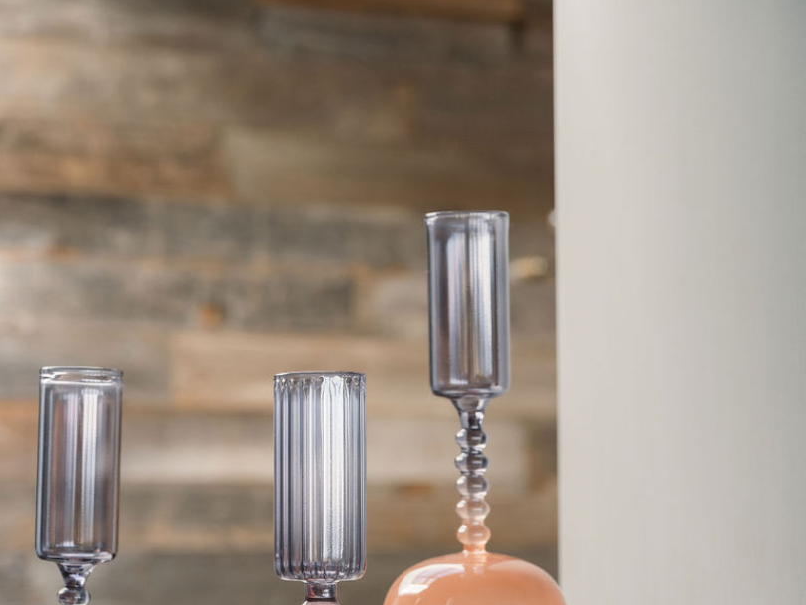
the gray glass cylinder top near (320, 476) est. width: 45 mm.
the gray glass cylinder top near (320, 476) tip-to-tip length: 106 mm.
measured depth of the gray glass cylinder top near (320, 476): 1113 mm.
